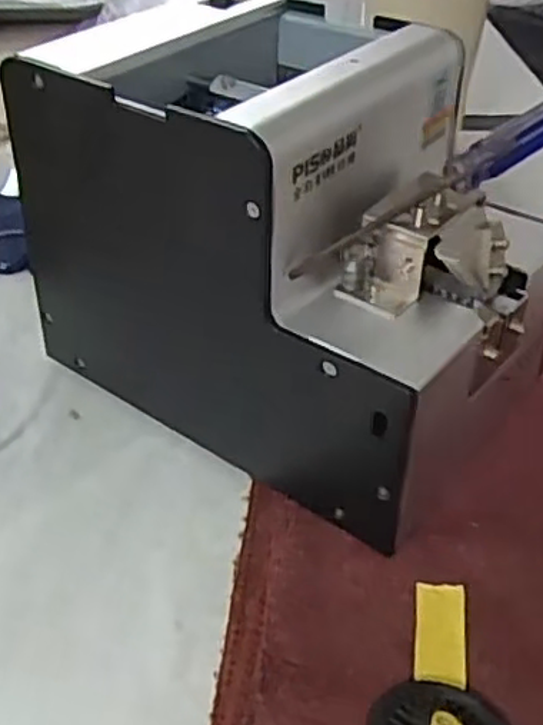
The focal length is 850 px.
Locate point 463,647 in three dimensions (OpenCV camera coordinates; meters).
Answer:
(0.060, 0.088, 0.276)

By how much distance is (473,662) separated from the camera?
0.275 m

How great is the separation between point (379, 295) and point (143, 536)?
0.124 metres

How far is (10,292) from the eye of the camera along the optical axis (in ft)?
1.413

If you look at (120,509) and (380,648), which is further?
(120,509)

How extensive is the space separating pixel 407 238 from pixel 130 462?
0.145 meters

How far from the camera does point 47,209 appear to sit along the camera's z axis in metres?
0.337

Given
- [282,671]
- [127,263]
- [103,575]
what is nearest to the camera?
[282,671]

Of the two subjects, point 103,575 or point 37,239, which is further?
point 37,239

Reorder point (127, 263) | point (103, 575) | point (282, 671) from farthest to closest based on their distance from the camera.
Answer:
point (127, 263)
point (103, 575)
point (282, 671)

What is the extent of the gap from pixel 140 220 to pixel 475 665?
195 millimetres

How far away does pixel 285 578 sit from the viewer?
0.290 meters

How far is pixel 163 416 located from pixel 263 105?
0.471 ft

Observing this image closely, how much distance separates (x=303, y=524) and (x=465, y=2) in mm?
393

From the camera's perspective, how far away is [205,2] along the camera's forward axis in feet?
1.136

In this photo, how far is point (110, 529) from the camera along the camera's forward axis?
0.322 meters

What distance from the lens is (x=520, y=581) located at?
11.70 inches

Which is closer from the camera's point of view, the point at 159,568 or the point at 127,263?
the point at 159,568

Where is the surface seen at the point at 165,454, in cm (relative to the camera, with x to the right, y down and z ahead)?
(-4.3, 3.7, 34.8)

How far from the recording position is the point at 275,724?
0.253 meters

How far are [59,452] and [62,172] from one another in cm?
11.4

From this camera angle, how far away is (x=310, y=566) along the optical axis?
29.5cm

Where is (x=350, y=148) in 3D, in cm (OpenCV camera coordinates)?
(2.6, -7.1, 28.0)
